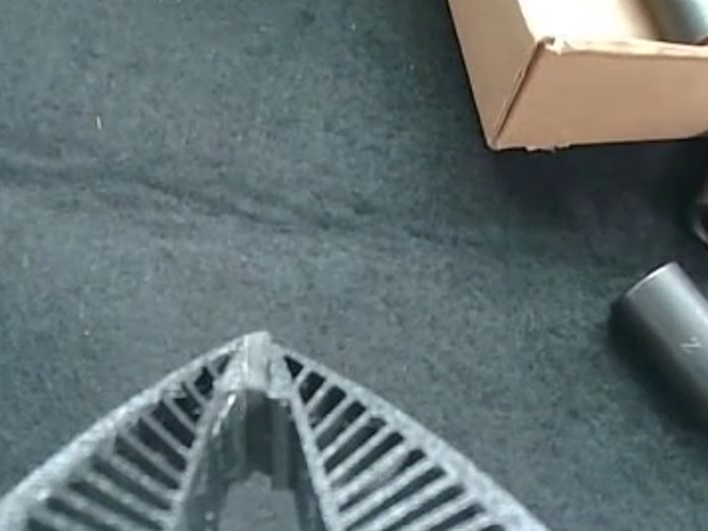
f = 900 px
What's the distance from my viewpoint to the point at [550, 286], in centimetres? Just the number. 21.1
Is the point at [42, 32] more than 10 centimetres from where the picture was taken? yes
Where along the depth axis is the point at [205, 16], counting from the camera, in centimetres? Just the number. 23.2
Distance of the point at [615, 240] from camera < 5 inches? no
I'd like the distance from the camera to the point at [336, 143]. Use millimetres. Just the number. 220
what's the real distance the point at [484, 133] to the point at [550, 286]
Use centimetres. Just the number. 4.3
